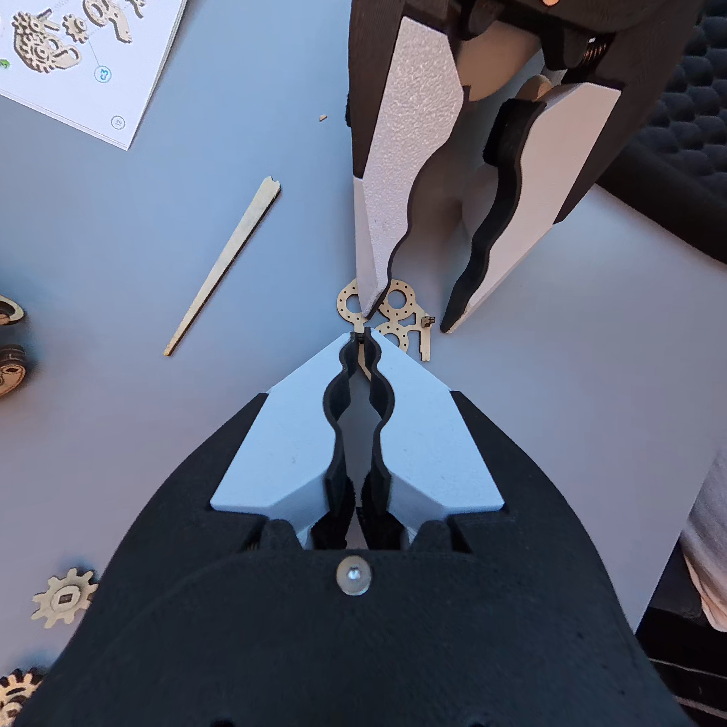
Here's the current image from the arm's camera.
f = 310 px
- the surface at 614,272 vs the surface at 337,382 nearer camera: surface at 337,382
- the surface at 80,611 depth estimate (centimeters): 15.0
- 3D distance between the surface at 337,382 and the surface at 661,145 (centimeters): 20.8
